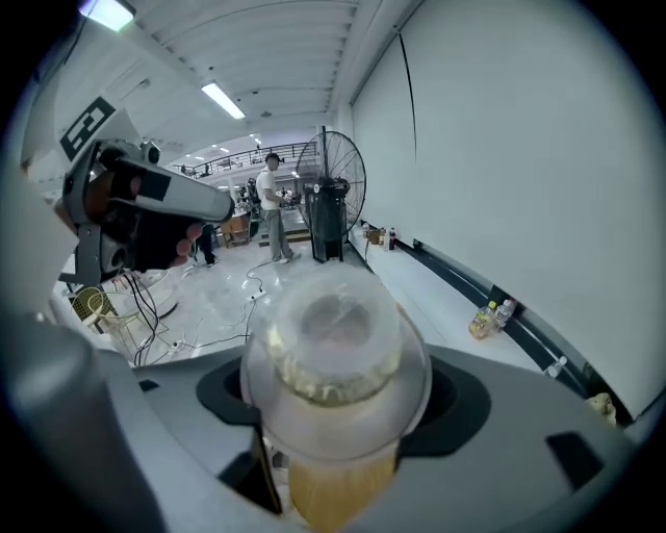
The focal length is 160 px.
1. Hey, which is nearer the camera, point [417, 214] or point [342, 125]?
Point [417, 214].
2. Where along the depth axis is point [225, 281], counting from the camera? A rough figure will do.
About 2.1 m.
3. Check whether the distance from the camera to point [247, 263] is below 4 m.
Yes.
4. What's the 3D distance point [247, 263] to point [437, 183]? A rough figure will do.
About 2.9 m.
5. Work out how far point [437, 183] is from the camera's viewpoint. A rough figure will do.
About 0.9 m.
6. Judging from the image, how far is point [304, 249] from point [417, 214]? A rough figure will do.
About 2.3 m.
